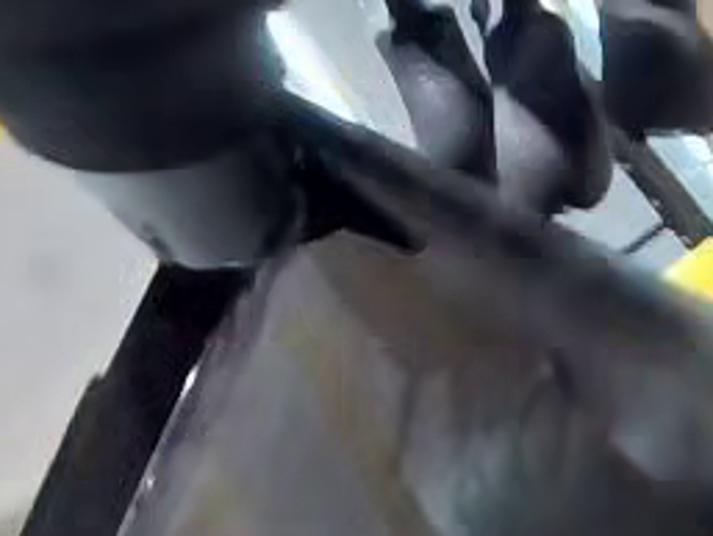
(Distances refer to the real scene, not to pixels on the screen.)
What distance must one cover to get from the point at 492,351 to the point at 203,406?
68mm

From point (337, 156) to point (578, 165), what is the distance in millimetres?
32

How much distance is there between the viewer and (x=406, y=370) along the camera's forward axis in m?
0.108

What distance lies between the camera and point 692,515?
7.7 cm

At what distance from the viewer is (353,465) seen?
113mm

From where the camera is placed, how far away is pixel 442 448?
0.101 m

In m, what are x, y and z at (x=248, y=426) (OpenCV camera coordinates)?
(-0.015, 0.023, 0.136)

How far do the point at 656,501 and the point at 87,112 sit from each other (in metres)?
0.063

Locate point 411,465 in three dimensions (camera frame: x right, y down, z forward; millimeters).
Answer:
(7, 22, 104)

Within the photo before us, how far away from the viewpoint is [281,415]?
12.9 centimetres

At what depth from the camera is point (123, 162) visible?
9.2 centimetres

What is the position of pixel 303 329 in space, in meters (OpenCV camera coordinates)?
(-0.007, 0.008, 0.126)

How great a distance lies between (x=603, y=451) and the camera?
85 mm

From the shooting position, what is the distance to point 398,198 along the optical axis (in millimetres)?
108

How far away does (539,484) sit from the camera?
9.0 centimetres

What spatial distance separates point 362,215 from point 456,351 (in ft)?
0.073

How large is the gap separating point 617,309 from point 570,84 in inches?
1.63
